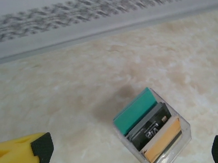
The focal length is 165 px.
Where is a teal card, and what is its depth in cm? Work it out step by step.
Position in the image: (135, 111)
Edge pixels: (118, 128), (152, 94)
Size in the image = sqrt((152 - 118)**2 + (128 - 94)**2) = 48 px
Real size ~ 9.0 cm
Distance = focal length * real size / size in the image = 165 * 9.0 / 48 = 30.9 cm
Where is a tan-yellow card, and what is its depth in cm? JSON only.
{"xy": [161, 141], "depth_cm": 28.0}
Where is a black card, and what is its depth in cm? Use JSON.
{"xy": [151, 126], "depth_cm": 28.9}
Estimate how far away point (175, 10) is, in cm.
54.0
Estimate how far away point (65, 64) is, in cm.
44.2
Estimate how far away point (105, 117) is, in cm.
35.7
